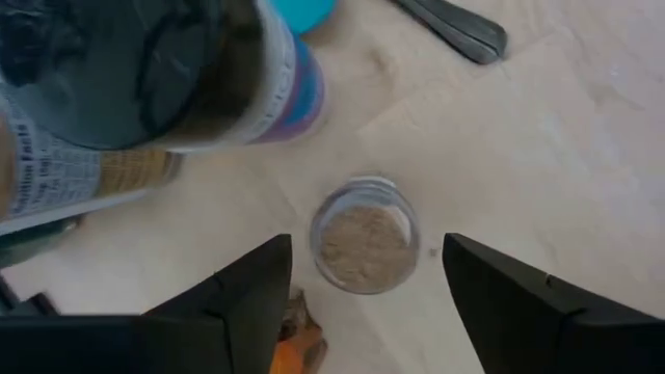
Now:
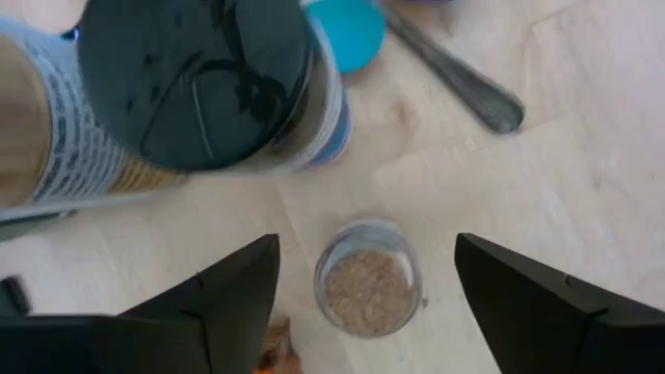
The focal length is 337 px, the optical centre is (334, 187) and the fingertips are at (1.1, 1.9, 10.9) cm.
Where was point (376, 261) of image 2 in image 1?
[367, 216]
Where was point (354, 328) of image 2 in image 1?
[357, 286]
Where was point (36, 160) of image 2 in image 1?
[5, 173]
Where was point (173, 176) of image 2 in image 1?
[160, 167]
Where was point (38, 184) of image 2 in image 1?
[15, 195]
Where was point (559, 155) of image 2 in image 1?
[552, 75]
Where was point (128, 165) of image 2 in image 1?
[107, 163]
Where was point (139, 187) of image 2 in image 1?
[129, 185]
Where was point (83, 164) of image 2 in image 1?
[58, 169]
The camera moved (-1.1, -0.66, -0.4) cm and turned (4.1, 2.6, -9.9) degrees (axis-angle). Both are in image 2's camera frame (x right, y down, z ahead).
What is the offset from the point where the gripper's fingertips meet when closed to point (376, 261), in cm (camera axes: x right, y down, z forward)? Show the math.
Same point in image 1: (367, 216)
Lens distortion: small
Corrected for the turn = (367, 216) rotated by (-4.1, -2.6, 9.9) degrees = (344, 244)
Parallax in x = 344 − 376 = -32 px
Pixels from centre = 344 − 334 = 10 px
Depth = (focal length × move right − pixels from centre × move ahead) / parallax = (337 × (-1.1) − 10 × (-0.4)) / (-32) = (-370.7 − (-4)) / (-32) = -366.7 / (-32) = 11.5 cm
Right of the camera = (x − centre x) × depth / focal length = (376 − 334) × 11.5 / 337 = 1.4 cm
Down from the camera = (y − centre y) × depth / focal length = (261 − 187) × 11.5 / 337 = 2.5 cm
Offset = (right, down, depth) − fingertips = (1.4, 2.5, 11.5) − (1.1, 1.9, 10.9) = (0.3, 0.6, 0.6) cm
Between the fingers? yes
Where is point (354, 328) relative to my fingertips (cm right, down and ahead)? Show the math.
Same point in image 1: (357, 286)
Lens distortion: small
Corrected for the turn = (357, 286) rotated by (-4.1, -2.6, 9.9) degrees = (322, 314)
Parallax in x = 322 − 354 = -32 px
Pixels from centre = 322 − 334 = -12 px
Depth = (focal length × move right − pixels from centre × move ahead) / parallax = (337 × (-1.1) − (-12) × (-0.4)) / (-32) = (-370.7 − 4.8) / (-32) = -375.5 / (-32) = 11.7 cm
Right of the camera = (x − centre x) × depth / focal length = (354 − 334) × 11.7 / 337 = 0.7 cm
Down from the camera = (y − centre y) × depth / focal length = (328 − 187) × 11.7 / 337 = 4.9 cm
Offset = (right, down, depth) − fingertips = (0.7, 4.9, 11.7) − (1.1, 1.9, 10.9) = (-0.4, 3.0, 0.8) cm
Between the fingers? no
